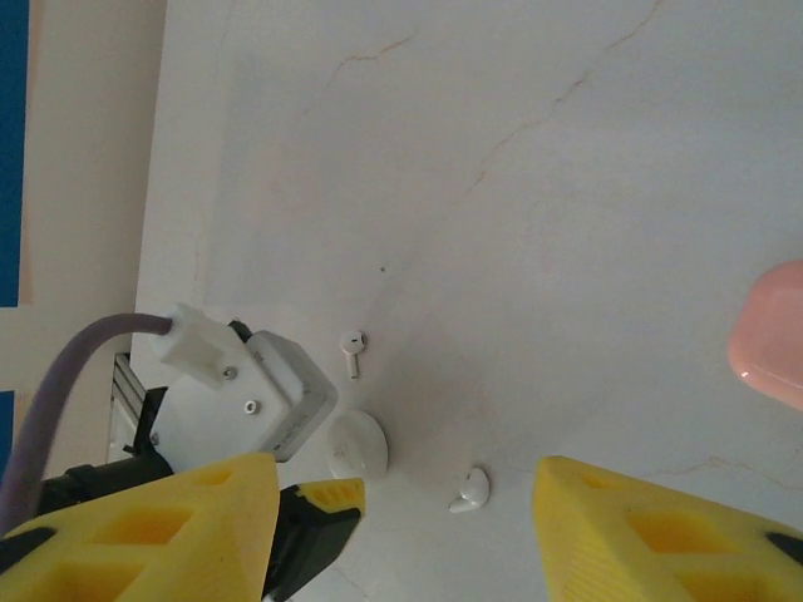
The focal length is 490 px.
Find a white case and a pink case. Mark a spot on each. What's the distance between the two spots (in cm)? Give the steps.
White case: pixel (356, 447), depth: about 30.4 cm
Pink case: pixel (772, 332), depth: about 15.2 cm
Difference across the image: about 16.3 cm
Depth difference = 30.4 - 15.2 = 15.2 cm
Straight-line distance = sqrt(difference across the image^2 + depth difference^2) = sqrt(16.3^2 + 15.2^2) = 22.3 cm
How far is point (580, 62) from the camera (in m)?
0.218
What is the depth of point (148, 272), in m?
0.652
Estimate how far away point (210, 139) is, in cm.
50.7
